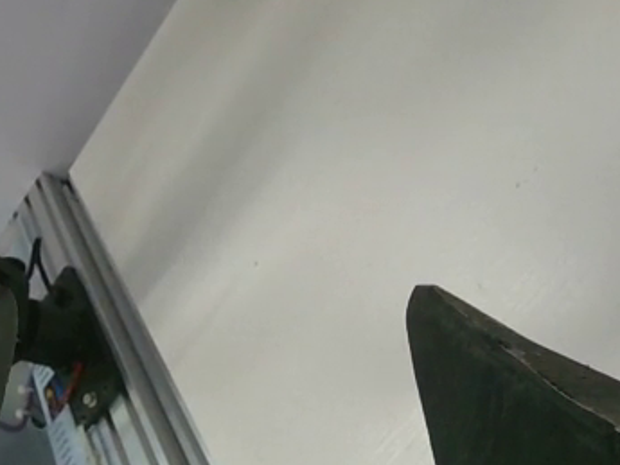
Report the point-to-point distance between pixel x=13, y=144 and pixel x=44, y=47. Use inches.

about 5.4 inches

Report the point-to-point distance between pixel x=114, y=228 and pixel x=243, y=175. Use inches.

about 8.0 inches

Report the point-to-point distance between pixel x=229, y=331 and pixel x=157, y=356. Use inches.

about 3.8 inches

